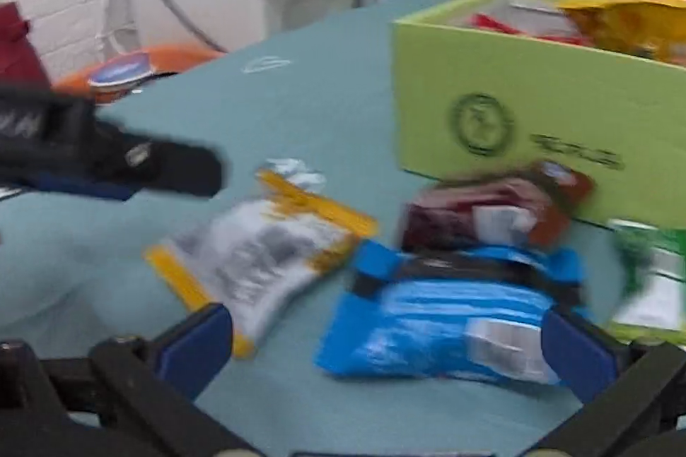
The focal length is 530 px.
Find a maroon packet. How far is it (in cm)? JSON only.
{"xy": [525, 205], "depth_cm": 20.5}
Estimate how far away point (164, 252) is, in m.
0.204
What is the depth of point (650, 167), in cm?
22.4
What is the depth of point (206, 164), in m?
0.171
